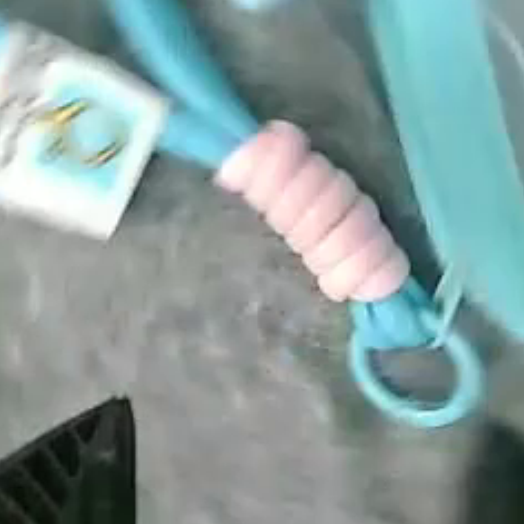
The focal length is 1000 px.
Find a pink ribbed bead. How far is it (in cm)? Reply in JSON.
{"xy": [307, 198], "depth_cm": 17.2}
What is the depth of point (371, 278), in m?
0.176
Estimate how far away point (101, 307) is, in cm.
19.0
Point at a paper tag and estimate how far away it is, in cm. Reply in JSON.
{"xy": [65, 129], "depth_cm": 17.7}
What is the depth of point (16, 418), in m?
0.197
